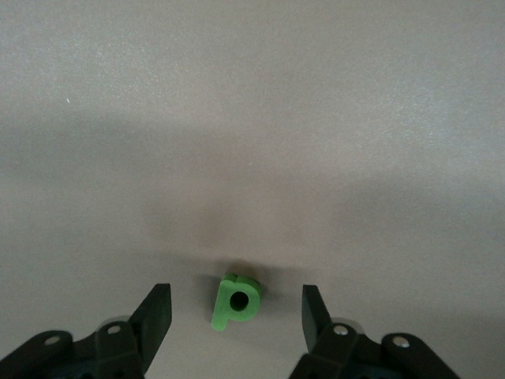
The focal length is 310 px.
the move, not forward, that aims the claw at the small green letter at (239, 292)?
2 mm to the right, 5 mm up
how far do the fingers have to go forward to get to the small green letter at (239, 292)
9 mm
